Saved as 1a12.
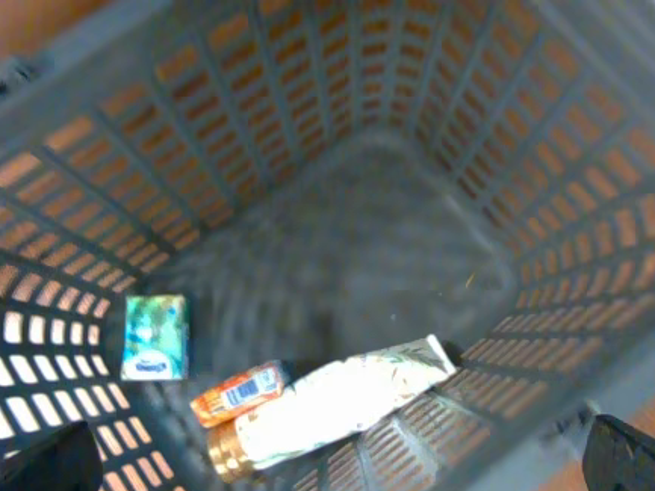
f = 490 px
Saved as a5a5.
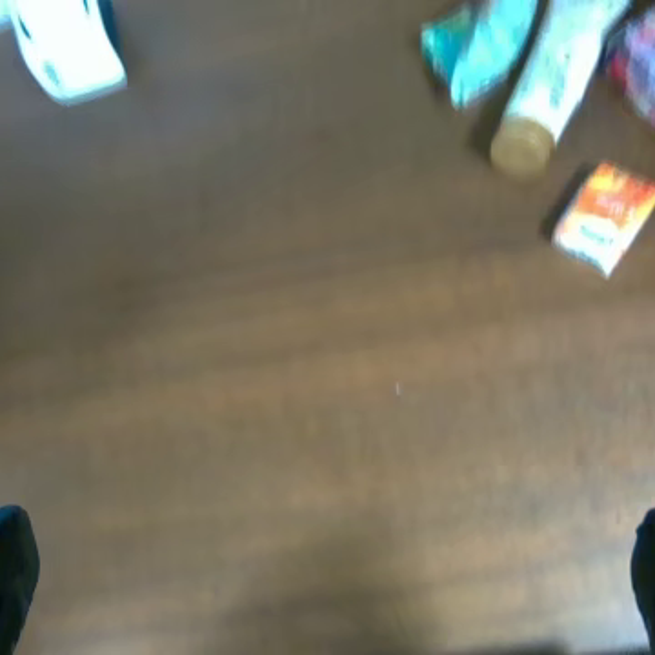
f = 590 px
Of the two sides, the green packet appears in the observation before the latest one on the left.
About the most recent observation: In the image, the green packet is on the right.
